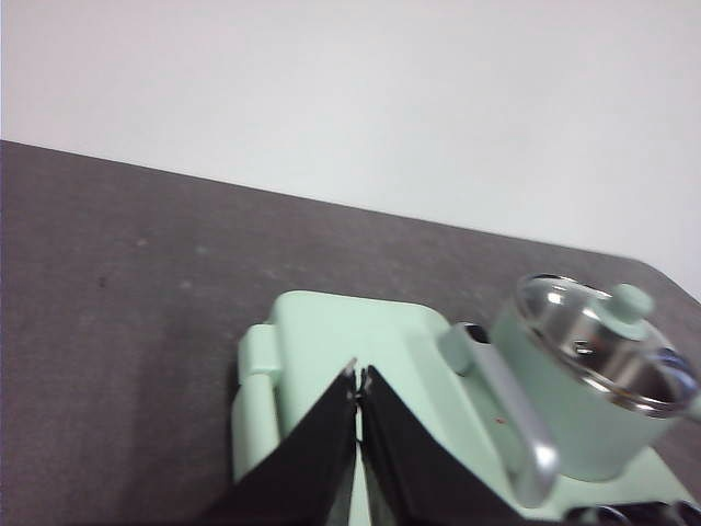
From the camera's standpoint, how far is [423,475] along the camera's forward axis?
0.248 ft

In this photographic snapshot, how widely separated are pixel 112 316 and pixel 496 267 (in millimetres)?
576

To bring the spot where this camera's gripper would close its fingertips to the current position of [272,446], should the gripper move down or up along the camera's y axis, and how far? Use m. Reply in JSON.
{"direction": "down", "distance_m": 0.080}

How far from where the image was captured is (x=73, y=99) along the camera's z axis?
63.1 centimetres

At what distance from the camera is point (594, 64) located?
2.610 feet

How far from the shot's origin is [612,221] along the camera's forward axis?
1011 millimetres

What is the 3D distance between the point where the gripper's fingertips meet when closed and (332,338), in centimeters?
25.9

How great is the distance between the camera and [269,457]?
0.082 metres

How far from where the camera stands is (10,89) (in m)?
0.606

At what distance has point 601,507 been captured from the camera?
346mm

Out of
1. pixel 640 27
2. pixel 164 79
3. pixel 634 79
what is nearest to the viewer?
pixel 164 79

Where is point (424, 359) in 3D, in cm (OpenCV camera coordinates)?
(5.2, 7.6, 39.3)

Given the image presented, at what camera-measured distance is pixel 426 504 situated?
0.226ft

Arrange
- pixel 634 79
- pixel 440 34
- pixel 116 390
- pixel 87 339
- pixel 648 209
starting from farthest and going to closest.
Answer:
pixel 648 209, pixel 634 79, pixel 440 34, pixel 87 339, pixel 116 390

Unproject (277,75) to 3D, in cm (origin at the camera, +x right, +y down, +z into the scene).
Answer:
(-11.0, -25.6, 67.9)

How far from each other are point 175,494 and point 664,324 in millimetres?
816

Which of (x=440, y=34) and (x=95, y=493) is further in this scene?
(x=440, y=34)

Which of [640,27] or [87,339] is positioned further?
[640,27]

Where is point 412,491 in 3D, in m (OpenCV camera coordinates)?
(0.008, 0.033, 0.072)

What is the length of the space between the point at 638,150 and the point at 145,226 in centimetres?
85.0

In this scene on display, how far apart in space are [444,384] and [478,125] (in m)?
0.547

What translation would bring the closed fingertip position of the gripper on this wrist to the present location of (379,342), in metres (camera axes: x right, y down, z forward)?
(0.015, 0.033, 0.270)

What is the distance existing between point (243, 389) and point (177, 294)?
0.646 ft

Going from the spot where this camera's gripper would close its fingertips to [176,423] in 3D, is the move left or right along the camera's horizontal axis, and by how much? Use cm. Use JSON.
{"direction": "left", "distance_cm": 13.8}

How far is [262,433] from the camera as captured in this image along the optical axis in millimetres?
306

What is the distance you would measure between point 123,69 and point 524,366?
1.917ft

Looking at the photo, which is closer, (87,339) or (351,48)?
(87,339)
